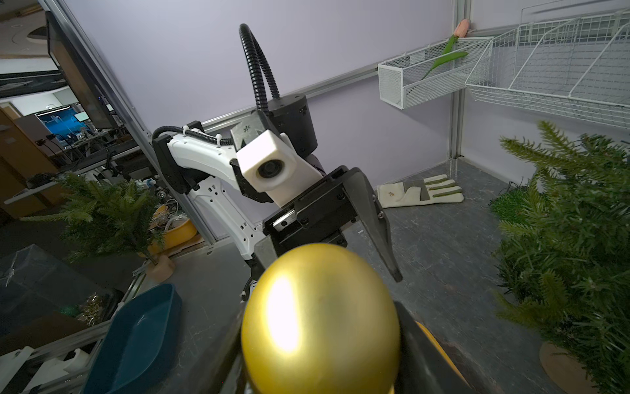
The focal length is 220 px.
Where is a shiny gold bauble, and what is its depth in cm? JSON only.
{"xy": [320, 333], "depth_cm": 6.4}
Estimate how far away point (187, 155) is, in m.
0.374
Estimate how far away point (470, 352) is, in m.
0.391
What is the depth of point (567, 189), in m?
0.239
